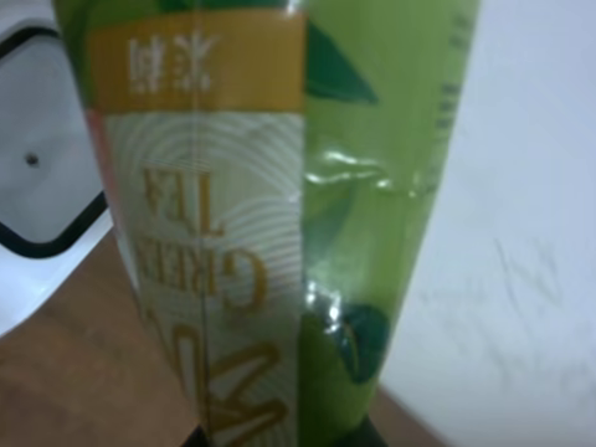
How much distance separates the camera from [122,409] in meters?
0.225

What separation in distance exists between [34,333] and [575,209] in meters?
0.297

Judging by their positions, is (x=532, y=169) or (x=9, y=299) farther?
(x=532, y=169)

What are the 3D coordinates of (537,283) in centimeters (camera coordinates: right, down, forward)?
(15.8, 4.0, 27.0)

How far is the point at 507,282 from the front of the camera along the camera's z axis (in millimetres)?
276

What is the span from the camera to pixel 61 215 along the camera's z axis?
164 mm

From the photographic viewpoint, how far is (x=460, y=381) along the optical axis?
381mm

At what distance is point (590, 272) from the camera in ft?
0.831

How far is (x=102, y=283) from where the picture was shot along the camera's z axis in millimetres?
238

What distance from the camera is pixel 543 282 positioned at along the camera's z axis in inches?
10.55

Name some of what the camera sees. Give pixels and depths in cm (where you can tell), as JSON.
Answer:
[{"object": "scanner", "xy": [5, 175], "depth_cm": 15.1}, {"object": "green tea packet", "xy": [266, 186]}]

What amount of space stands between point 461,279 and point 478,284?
0.040 ft

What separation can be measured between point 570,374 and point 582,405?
5.6 centimetres

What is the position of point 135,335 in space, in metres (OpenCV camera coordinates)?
(-0.100, 0.069, 0.245)

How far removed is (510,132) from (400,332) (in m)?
0.201

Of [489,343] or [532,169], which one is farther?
[489,343]

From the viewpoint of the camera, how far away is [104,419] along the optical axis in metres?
0.217

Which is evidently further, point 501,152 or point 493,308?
point 493,308
